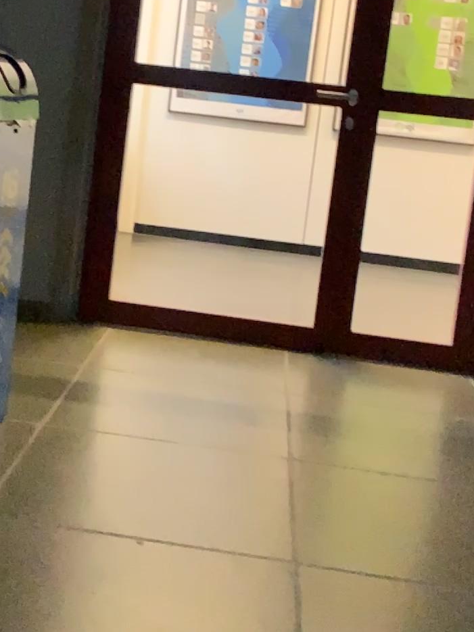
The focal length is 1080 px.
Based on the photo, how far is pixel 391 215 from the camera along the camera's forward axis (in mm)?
4420

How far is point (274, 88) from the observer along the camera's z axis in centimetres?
435

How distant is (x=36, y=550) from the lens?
2.35 metres

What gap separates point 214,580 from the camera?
2331mm

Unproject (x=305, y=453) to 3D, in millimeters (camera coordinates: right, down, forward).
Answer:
(194, 393, 3189)

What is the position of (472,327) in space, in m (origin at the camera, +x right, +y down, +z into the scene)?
(0.94, 0.04, 4.41)

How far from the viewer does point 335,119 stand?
14.2 feet

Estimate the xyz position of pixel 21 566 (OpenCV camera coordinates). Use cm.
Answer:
(-45, 51, 228)

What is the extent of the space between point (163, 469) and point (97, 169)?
1757 mm

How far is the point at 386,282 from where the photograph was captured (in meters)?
4.45

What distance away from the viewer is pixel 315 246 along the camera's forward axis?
4448 millimetres

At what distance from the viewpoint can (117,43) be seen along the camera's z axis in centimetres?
424

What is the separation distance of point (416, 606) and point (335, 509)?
0.48 m

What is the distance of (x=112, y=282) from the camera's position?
447cm
